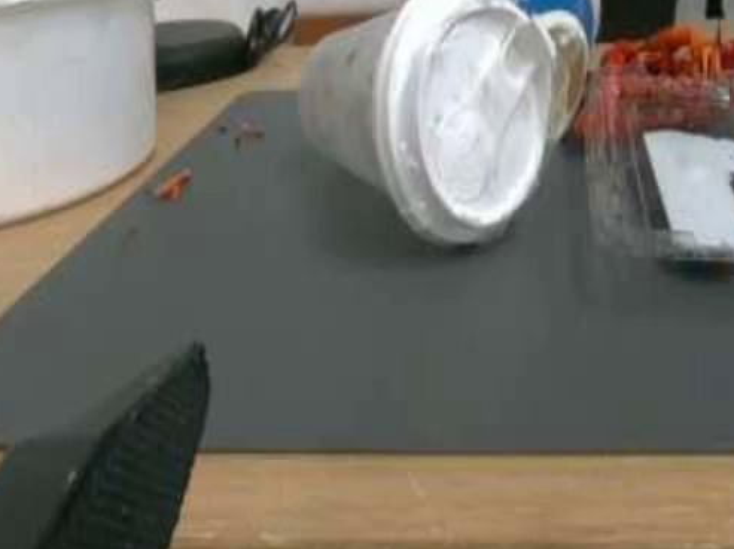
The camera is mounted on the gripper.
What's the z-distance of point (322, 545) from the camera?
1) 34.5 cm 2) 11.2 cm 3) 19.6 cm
3)
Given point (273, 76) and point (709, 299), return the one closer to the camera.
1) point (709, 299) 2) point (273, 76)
1)
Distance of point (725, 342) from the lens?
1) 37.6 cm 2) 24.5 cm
2)
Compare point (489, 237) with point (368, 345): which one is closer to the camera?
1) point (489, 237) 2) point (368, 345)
2)
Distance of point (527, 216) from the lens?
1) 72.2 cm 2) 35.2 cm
2)
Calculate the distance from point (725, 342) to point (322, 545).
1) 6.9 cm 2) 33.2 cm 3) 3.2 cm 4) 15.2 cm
4)
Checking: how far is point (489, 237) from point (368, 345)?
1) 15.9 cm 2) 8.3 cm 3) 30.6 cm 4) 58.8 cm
2)
